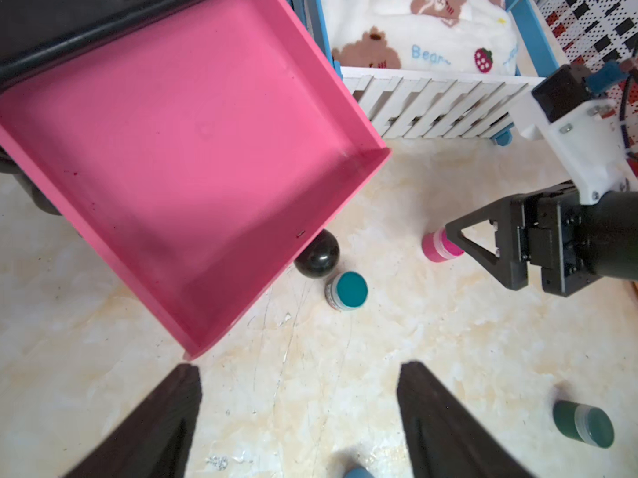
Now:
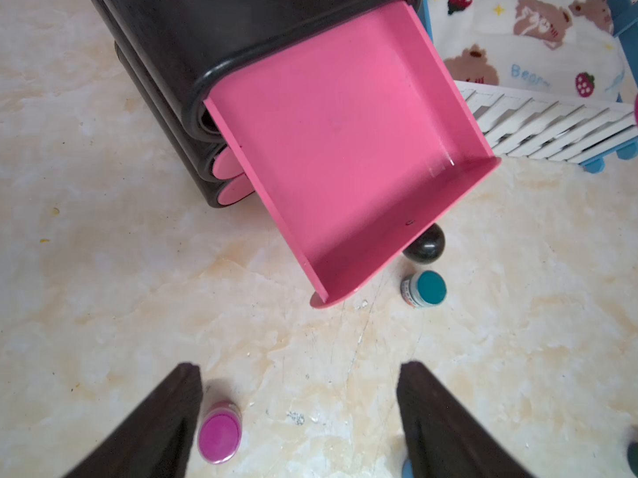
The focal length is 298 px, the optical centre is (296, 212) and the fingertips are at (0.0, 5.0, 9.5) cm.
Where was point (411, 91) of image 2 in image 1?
[294, 83]
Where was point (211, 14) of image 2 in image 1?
out of view
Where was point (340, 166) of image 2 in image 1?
[215, 179]
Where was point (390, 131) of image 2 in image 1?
[274, 131]
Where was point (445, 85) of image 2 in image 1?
[325, 74]
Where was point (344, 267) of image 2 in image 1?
[228, 298]
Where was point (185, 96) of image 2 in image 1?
out of view
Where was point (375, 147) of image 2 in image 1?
[257, 151]
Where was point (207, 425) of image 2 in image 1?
out of view
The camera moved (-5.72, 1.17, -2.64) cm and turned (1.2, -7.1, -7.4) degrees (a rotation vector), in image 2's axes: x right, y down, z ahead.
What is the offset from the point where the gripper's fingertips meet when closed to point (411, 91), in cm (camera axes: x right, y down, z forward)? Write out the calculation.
In image 1: (294, 83)
Lens distortion: small
Without the rotation = (294, 83) rotated by (-1.2, 7.1, 7.4) degrees = (347, 92)
Shift in x = 347 - 411 = -64 px
Pixels from centre = 347 - 296 = 51 px
Depth = (focal length * move right - pixels from centre * move ahead) / shift = (298 * (-5.72) - 51 * (-2.64)) / (-64) = (-1704.56 - (-134.64)) / (-64) = -1569.92 / (-64) = 24.5 cm
Right of the camera: about 9.4 cm
Down from the camera: about -9.4 cm
Offset = (right, down, depth) - fingertips = (9.4, -9.4, 24.5) - (0.0, 5.0, 9.5) = (9.4, -14.4, 15.0) cm
Between the fingers? no
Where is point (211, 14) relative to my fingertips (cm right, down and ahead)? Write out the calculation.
In image 1: out of view, so can't triangulate
Estimated depth: about 15.8 cm
Right of the camera: about -4.5 cm
Down from the camera: about -9.9 cm
Offset = (right, down, depth) - fingertips = (-4.5, -9.9, 15.8) - (0.0, 5.0, 9.5) = (-4.5, -14.9, 6.3) cm
Between the fingers? no
